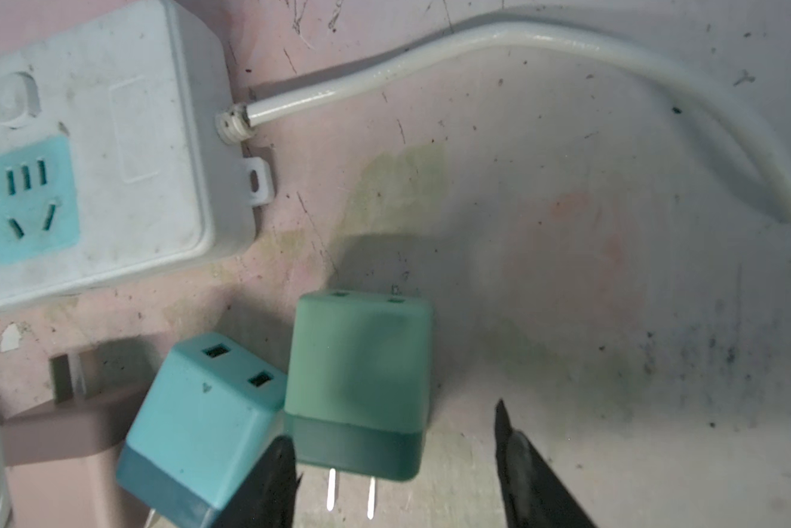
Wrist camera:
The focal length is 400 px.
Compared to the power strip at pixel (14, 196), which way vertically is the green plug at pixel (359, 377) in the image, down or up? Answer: down
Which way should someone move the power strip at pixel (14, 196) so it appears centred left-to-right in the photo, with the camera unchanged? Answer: right
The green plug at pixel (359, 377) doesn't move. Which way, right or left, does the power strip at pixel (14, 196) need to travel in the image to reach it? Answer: right
